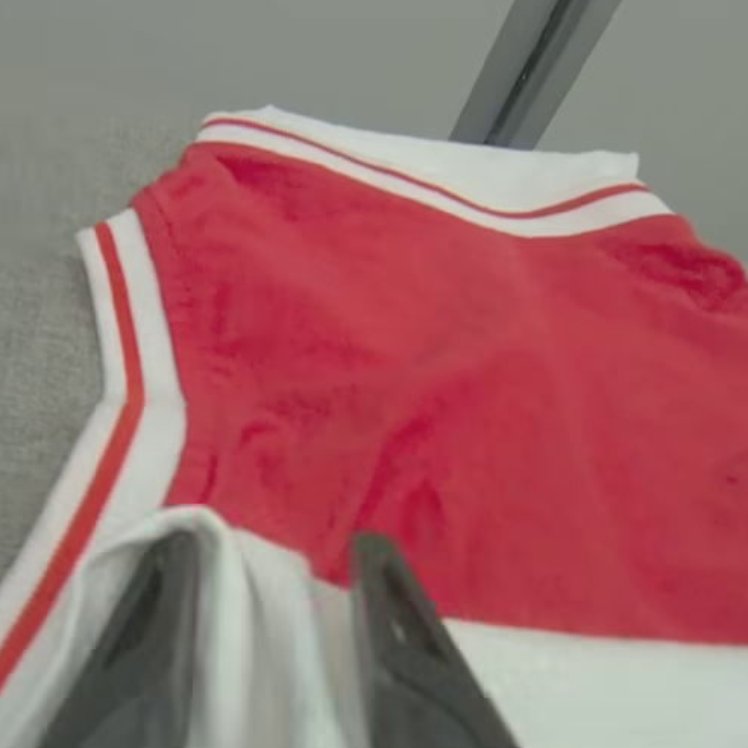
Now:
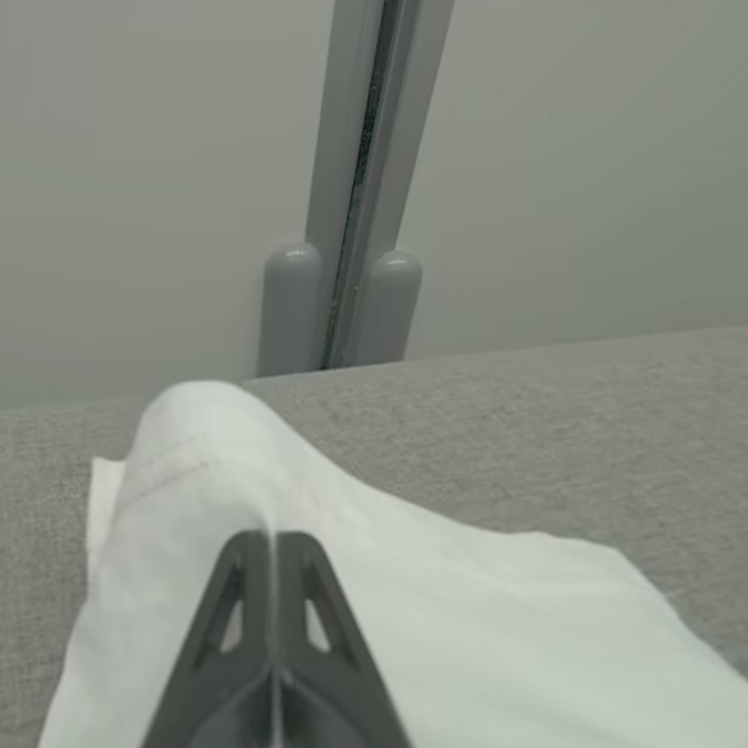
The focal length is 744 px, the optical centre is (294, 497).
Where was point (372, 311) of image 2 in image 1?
hidden
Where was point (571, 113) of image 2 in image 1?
out of view
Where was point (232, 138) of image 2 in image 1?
[468, 47]
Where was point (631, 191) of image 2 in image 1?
out of view
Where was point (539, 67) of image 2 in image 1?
[740, 60]
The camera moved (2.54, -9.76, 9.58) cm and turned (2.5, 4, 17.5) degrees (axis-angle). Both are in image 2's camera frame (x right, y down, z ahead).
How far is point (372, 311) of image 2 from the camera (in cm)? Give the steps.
Match in image 1: hidden, so can't triangulate
Depth: about 54.8 cm
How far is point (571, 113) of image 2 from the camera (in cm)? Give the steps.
Match in image 1: out of view, so can't triangulate
Depth: about 47.7 cm
